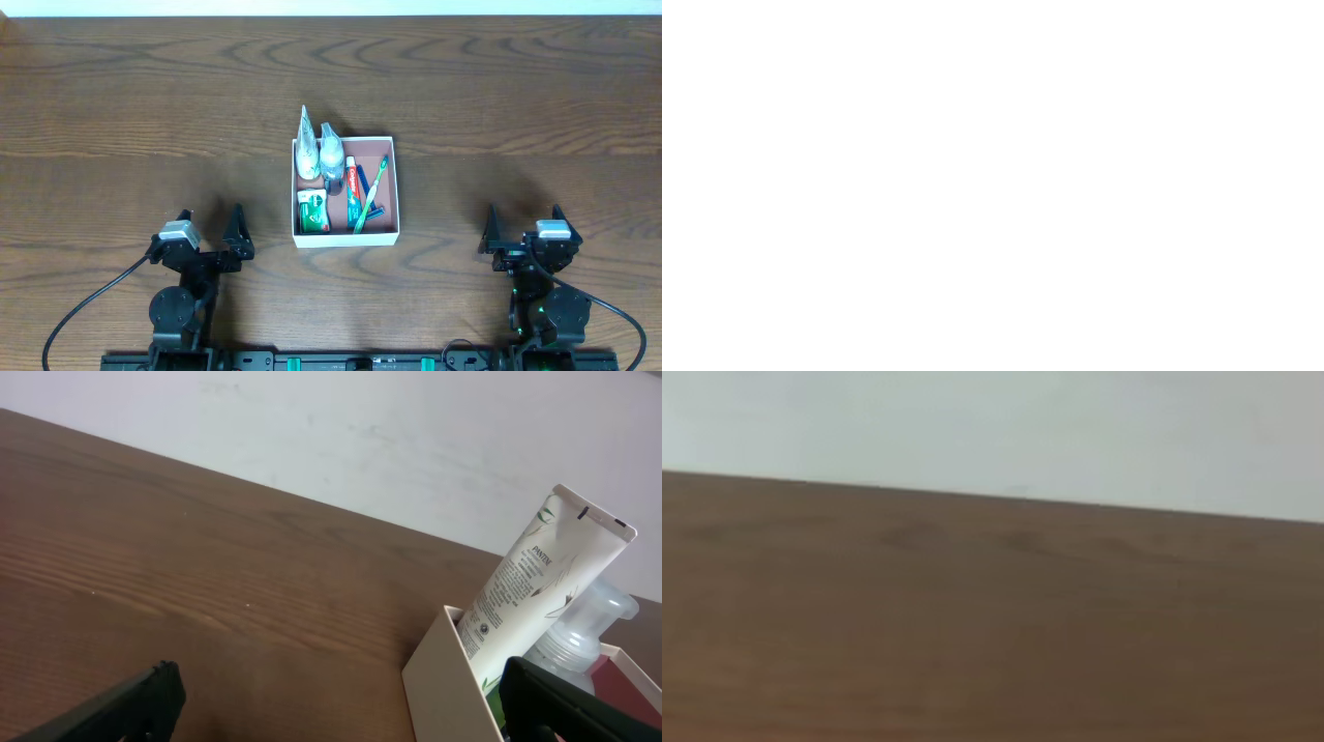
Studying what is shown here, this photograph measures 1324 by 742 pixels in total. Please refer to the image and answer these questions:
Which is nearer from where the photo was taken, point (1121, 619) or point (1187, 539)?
point (1121, 619)

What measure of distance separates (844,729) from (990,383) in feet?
1.065

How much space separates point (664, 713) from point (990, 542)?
0.272 m

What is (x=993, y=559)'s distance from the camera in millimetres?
527

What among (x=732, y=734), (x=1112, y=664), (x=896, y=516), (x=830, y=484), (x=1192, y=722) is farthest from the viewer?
(x=830, y=484)

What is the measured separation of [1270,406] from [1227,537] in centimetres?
10.8

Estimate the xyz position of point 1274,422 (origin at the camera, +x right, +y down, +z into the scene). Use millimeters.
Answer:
(225, -106, 617)

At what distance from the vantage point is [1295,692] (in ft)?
1.409

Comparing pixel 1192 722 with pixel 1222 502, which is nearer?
pixel 1192 722

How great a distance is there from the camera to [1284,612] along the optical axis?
514mm

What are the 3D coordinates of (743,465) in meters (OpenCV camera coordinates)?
(-0.205, -0.074, 0.602)

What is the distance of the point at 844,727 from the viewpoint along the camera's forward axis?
1.168 feet

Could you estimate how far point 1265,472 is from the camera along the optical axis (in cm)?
63.6

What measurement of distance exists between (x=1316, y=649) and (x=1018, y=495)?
263 millimetres

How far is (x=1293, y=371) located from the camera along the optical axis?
1.964ft

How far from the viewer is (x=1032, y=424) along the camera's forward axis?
23.75 inches

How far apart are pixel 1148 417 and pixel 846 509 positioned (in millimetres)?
250

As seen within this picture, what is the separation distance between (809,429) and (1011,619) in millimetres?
249

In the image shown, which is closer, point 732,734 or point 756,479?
point 732,734

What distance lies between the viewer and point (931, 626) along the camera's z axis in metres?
0.443

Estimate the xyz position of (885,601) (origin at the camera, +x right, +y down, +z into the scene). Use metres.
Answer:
(-0.068, 0.028, 0.463)

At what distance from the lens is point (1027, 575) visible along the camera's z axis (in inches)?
20.17

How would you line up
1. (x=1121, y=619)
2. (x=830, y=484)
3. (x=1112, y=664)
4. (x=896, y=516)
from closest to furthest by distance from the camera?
1. (x=1112, y=664)
2. (x=1121, y=619)
3. (x=896, y=516)
4. (x=830, y=484)
